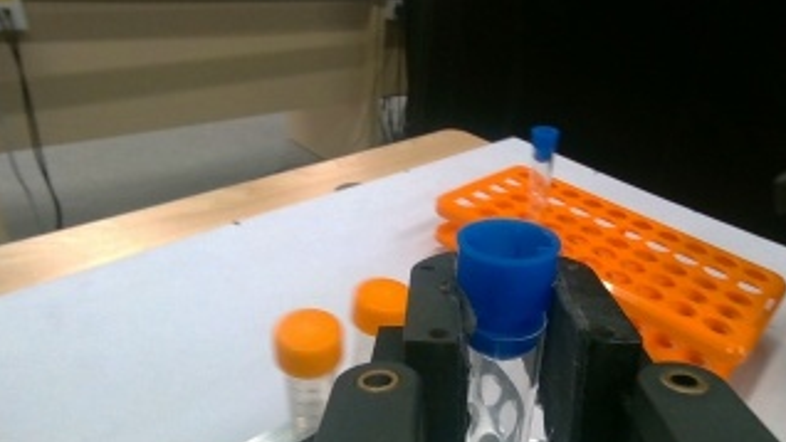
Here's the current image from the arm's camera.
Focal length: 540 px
**Question:** Moving the blue-capped tube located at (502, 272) only sideways to close the gap with the orange cap located at (310, 334), does it go right or left?
(A) right
(B) left
**Answer:** B

**Question:** Which should a helper touch first if told to work through the objects from left to right in this photo, the blue-capped tube or the orange cap located at (310, 334)?
(A) the orange cap
(B) the blue-capped tube
**Answer:** A

**Question:** If the camera fired its flash, would the blue-capped tube catch less of that light than the orange cap located at (310, 334)?
(A) no
(B) yes
**Answer:** A

**Question:** Should the photographer's focus distance for the orange cap located at (310, 334) be set nearer or farther compared with that for the blue-capped tube?
(A) nearer
(B) farther
**Answer:** B

